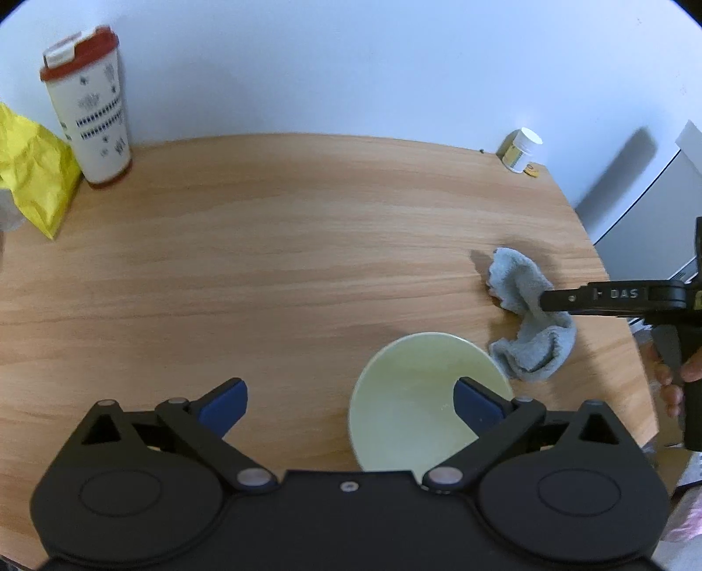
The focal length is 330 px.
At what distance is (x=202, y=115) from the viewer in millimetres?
324

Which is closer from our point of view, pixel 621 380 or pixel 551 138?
pixel 621 380

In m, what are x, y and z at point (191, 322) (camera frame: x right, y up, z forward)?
(-0.127, -0.022, 0.242)

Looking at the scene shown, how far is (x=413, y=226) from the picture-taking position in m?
0.328

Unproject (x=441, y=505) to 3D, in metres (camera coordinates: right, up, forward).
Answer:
(0.016, -0.038, 0.049)

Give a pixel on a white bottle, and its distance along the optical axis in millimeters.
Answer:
[522,149], 414 millimeters

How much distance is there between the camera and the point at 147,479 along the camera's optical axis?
0.048 meters

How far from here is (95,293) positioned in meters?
0.234

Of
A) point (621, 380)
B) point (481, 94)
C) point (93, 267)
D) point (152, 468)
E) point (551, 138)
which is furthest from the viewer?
point (551, 138)

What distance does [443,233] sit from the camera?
33.1cm

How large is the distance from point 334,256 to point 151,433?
0.762ft

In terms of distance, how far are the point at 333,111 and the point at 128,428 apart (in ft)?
1.268

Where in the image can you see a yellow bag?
(35, 176)

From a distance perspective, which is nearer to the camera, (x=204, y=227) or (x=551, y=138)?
(x=204, y=227)

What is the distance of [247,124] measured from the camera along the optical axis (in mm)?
350

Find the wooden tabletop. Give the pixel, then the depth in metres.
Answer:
[263,264], 0.278 metres

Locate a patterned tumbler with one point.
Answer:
[88,106]

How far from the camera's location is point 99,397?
0.195 metres

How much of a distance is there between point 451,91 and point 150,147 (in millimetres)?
382

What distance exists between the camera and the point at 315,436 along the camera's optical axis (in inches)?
8.59

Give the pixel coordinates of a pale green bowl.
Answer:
(417,422)

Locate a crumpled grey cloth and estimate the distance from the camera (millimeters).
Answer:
[527,316], 297 millimeters

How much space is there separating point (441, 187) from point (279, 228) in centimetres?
19.7
